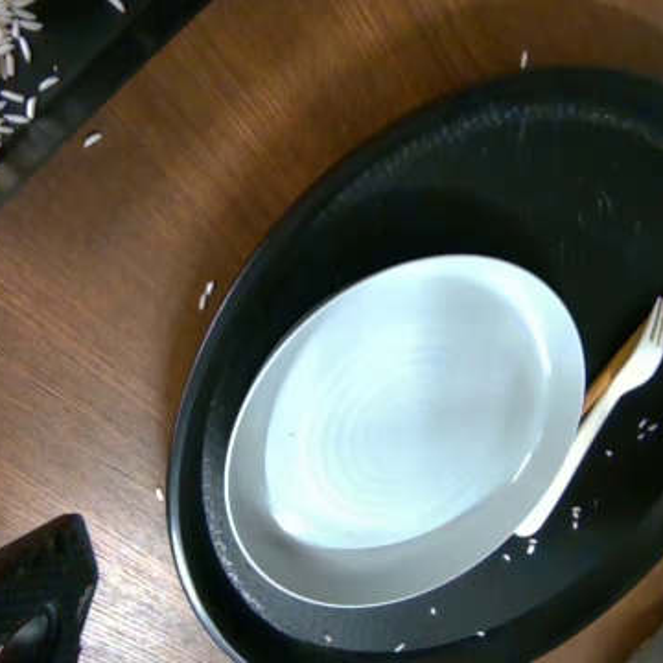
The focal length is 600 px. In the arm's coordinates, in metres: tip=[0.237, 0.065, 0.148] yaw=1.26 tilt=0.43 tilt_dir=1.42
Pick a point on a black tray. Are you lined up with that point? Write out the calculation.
Black tray: pixel (564, 172)
Spot straight below the gripper: (216, 271)
Error right in the picture ≈ 0.159 m
Error up in the picture ≈ 0.032 m
Picture right, in the arm's axes = (cos(yaw), sin(yaw)) = (cos(1.26), sin(1.26)) = (0.306, 0.952)
Picture up, in the arm's axes = (-sin(yaw), cos(yaw)) = (-0.952, 0.306)
Move = error right · picture right + error up · picture up = 0.159 · (0.306, 0.952) + 0.032 · (-0.952, 0.306) = (0.018, 0.161) m
Goal = tip + move = (0.237, 0.065) + (0.018, 0.161) = (0.255, 0.226) m
Length of the move = √(0.018² + 0.161²) = 0.162 m
Lined up (within 0.02 m)? 0.162 ≥ 0.02, so no
